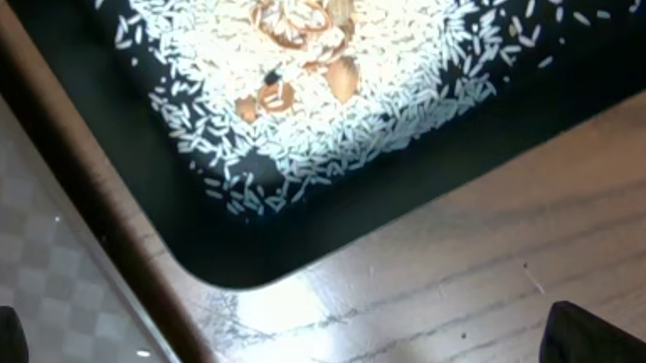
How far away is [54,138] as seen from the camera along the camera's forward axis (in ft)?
0.698

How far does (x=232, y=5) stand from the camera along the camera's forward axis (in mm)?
193

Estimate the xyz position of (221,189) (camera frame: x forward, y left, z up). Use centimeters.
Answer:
(21.8, 4.2, -0.3)

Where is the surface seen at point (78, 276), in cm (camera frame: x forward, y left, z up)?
(22.6, 10.5, -4.1)

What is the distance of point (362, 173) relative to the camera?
21.8 centimetres

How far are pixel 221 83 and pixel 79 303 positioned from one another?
11.5cm

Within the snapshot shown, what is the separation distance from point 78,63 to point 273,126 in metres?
0.075

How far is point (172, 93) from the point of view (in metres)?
0.206

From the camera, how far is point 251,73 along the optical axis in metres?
0.203

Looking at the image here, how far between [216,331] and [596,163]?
17.3 cm

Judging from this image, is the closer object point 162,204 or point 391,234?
point 162,204

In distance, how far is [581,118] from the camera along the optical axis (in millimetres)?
179

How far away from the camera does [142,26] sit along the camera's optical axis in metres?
0.198

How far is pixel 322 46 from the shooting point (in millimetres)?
198

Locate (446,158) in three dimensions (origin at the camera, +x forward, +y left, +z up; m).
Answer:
(0.200, -0.043, 0.008)

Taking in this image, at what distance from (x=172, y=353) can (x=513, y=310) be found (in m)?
0.145

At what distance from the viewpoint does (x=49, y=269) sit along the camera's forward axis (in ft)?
0.737

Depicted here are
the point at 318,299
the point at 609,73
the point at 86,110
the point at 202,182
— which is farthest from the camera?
the point at 318,299

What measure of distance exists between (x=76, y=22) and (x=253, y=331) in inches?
5.80

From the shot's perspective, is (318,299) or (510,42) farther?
(318,299)

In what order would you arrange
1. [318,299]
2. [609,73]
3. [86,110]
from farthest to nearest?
[318,299] > [609,73] > [86,110]
